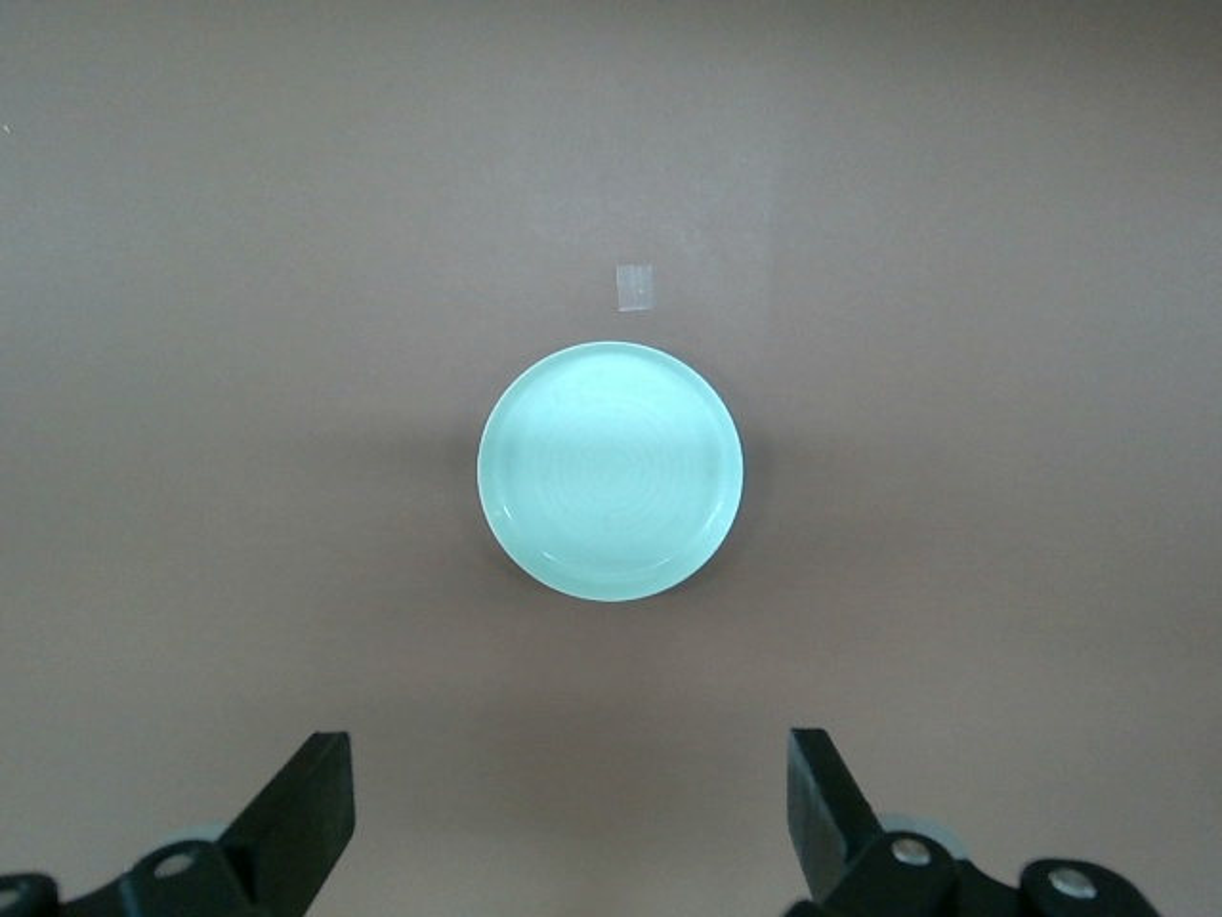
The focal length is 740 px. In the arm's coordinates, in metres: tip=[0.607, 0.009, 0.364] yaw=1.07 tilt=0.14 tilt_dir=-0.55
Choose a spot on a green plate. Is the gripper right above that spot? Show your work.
Green plate: at (608, 447)
Going straight down, the gripper lands at: (605, 439)
Gap right in the image ≈ 0.002 m
Gap up in the image ≈ -0.007 m
Image right, in the arm's axes = (cos(yaw), sin(yaw)) = (cos(1.07), sin(1.07)) = (0.480, 0.877)
Image up, in the arm's axes = (-sin(yaw), cos(yaw)) = (-0.877, 0.480)
Move = gap right · image right + gap up · image up = 0.002 · (0.480, 0.877) + (-0.007) · (-0.877, 0.480) = (0.007, -0.002) m
Target = tip + move = (0.607, 0.009) + (0.007, -0.002) = (0.614, 0.007) m
Distance to move = √(0.007² + (-0.002)²) = 0.007 m
Lined up (within 0.02 m)? 0.007 < 0.02, so yes
